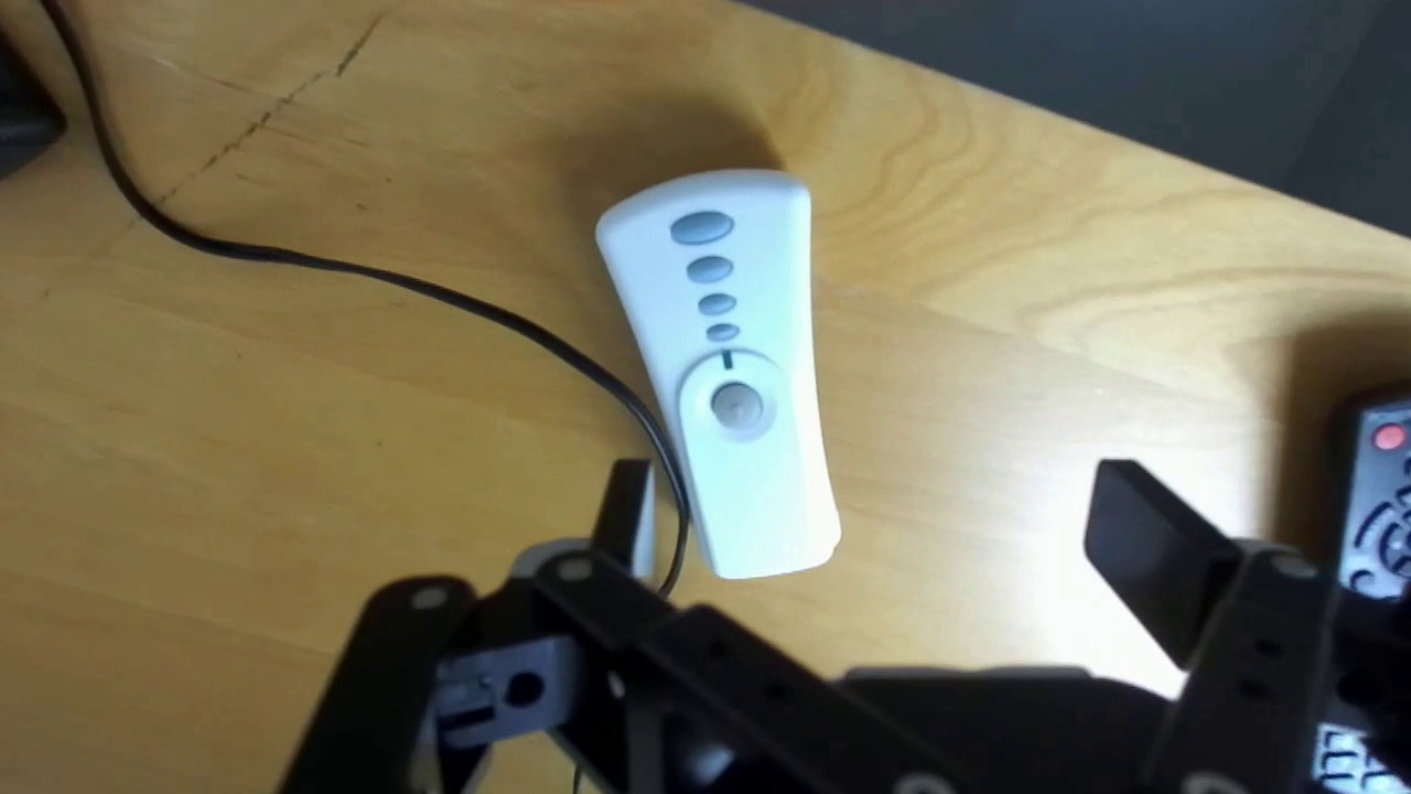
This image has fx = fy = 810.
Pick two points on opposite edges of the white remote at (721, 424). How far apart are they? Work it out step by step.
True size ≈ 12.7 cm
Edge pixels: (699, 174), (736, 578)
Size in the image = √((736 − 699)² + (578 − 174)²) = 406 px
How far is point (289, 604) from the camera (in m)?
0.310
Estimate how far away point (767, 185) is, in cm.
22.0
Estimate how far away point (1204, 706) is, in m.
0.080
